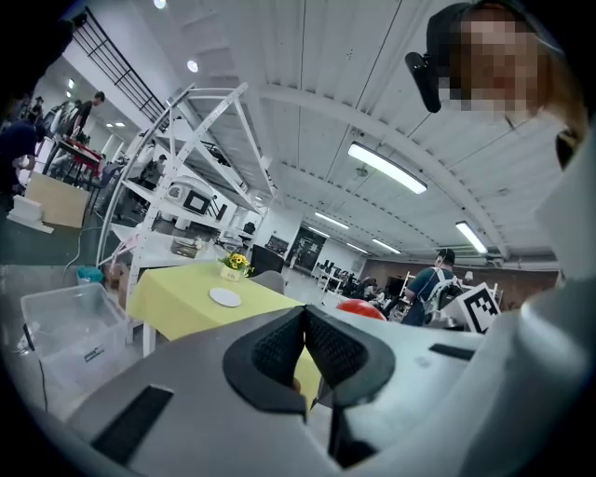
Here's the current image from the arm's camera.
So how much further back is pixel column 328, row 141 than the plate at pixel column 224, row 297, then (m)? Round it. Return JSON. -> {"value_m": 1.4}
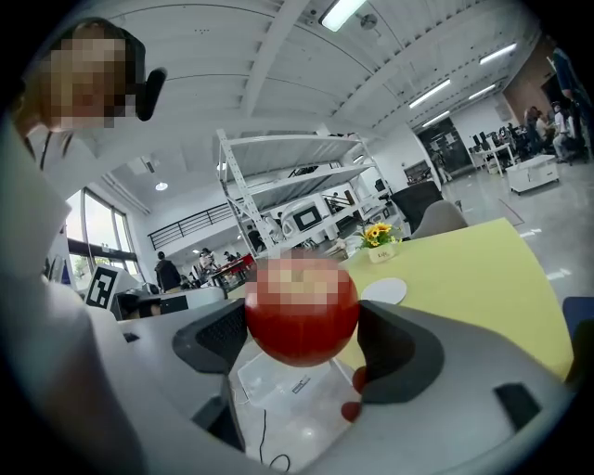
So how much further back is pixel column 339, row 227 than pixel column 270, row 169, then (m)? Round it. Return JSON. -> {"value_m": 3.3}
